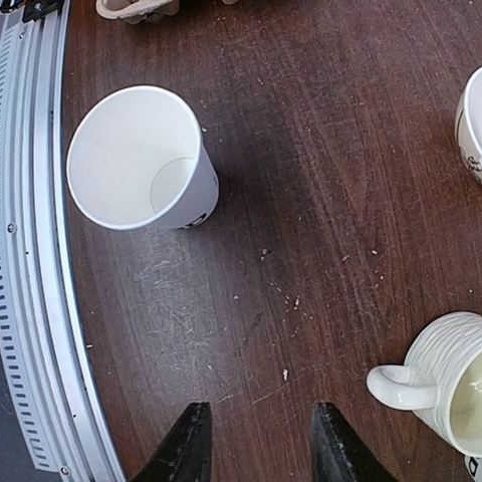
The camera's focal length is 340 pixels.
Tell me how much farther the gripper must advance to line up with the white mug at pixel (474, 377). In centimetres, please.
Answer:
Approximately 10.9 cm.
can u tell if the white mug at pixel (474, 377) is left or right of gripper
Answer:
Right.
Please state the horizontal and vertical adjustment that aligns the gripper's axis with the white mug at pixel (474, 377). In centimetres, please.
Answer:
Right 19.1 cm, down 12.1 cm.
